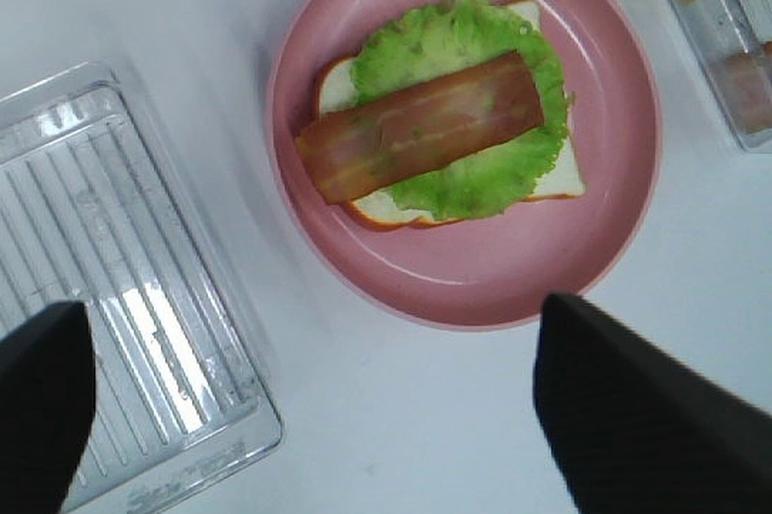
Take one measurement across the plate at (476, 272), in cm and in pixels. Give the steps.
Actual size ≈ 20.3 cm
Edge pixels: (295, 220), (632, 32)
Size in pixels = √((632 − 295)² + (220 − 32)²) = 386 px
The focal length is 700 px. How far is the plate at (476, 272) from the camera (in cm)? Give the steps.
Distance = focal length × actual size / size in pixels = 700 × 20.3 / 386 = 36.8 cm
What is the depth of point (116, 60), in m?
0.373
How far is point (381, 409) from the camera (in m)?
0.376
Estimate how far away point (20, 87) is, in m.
0.366
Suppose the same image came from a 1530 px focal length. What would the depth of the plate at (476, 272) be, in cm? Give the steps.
Distance = focal length × actual size / size in pixels = 1530 × 20.3 / 386 = 80.5 cm
